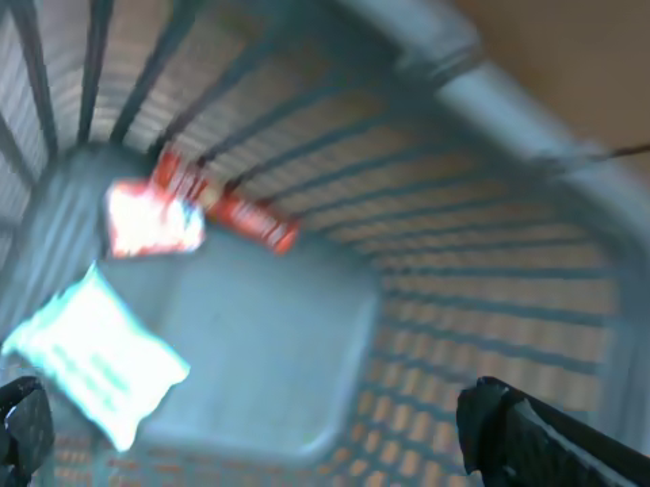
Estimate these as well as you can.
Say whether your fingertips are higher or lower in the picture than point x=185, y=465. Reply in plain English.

In the picture, the fingertips appear higher than point x=185, y=465.

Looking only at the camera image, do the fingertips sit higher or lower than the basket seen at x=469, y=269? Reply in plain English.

In the camera image, the fingertips appear lower than the basket seen at x=469, y=269.

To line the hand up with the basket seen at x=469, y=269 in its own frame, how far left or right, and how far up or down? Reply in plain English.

Shift 184 mm to the right and 119 mm down.

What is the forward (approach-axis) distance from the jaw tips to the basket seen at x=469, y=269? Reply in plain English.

268 mm ahead.

